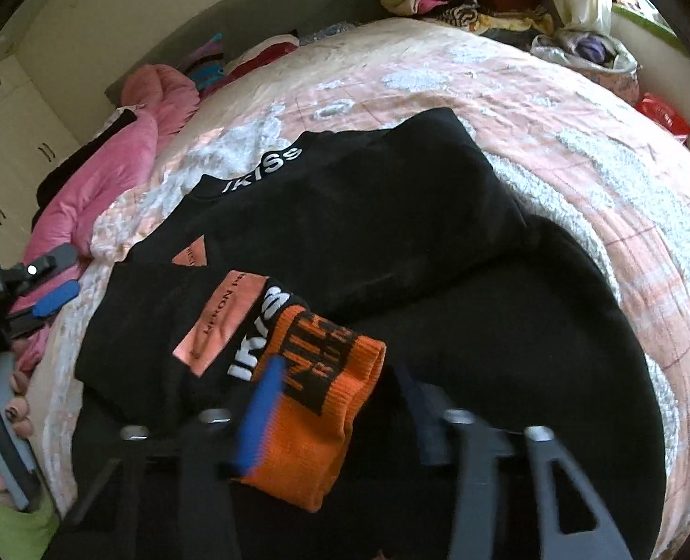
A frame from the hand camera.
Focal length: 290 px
Input: In three-dimensional space, how far apart are the surface at [374, 77] and the surface at [175, 191]?
A) 20.4 cm
B) 10.8 cm
C) 38.6 cm
D) 5.7 cm
Output: C)
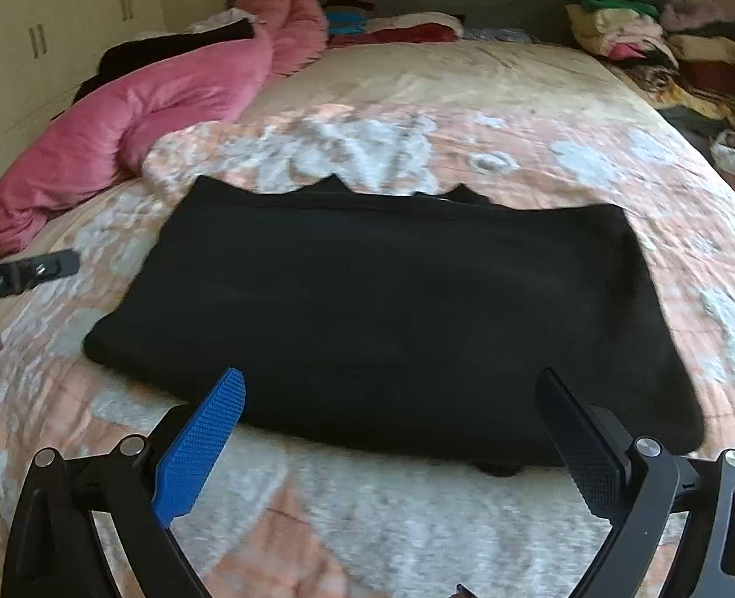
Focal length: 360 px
Input: In three-dimensional space, how far apart are the surface at [390, 155] and the surface at [543, 527]?
A) 19.4 cm
B) 41.9 cm
Output: B)
